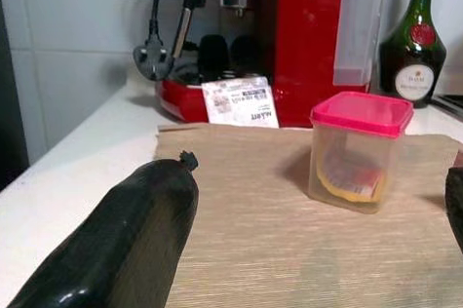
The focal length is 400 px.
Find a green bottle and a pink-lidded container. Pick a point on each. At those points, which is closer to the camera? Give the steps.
Green bottle: at (412, 35), depth ≈ 56.3 cm
Pink-lidded container: at (359, 150), depth ≈ 26.1 cm
Comparison: 26.1 < 56.3
Closer to the camera: pink-lidded container
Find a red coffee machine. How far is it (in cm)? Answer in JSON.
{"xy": [277, 0], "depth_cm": 41.4}
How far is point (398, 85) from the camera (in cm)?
57.9
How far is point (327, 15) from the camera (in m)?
0.42
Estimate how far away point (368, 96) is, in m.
0.33
